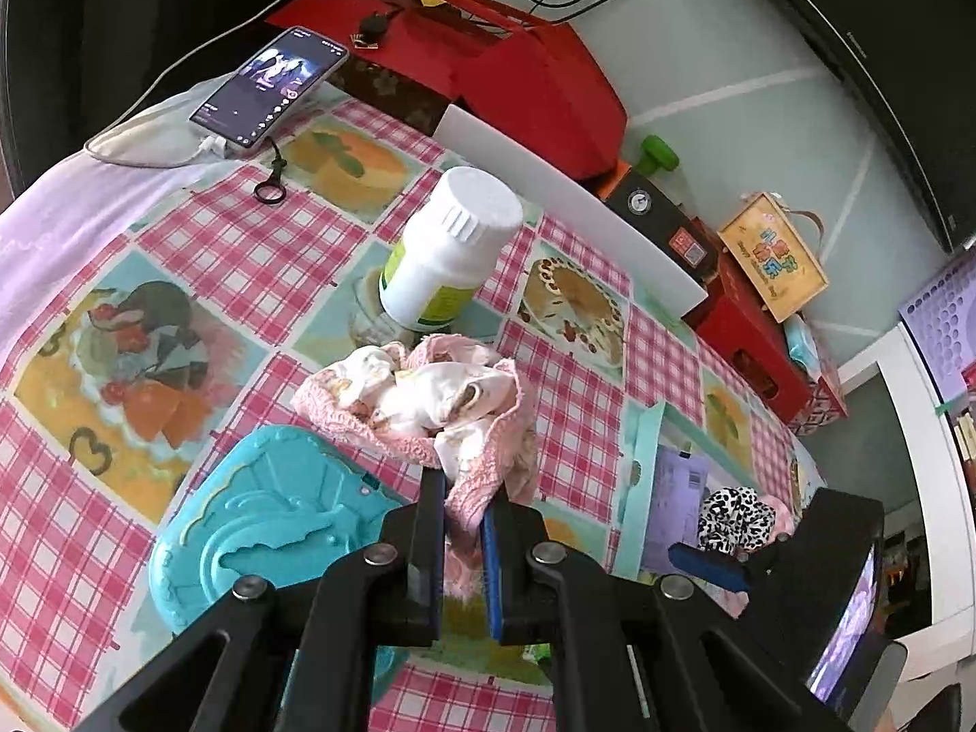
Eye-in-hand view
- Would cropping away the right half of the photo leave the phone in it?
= yes
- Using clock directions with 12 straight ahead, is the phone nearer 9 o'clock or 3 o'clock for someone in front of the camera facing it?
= 3 o'clock
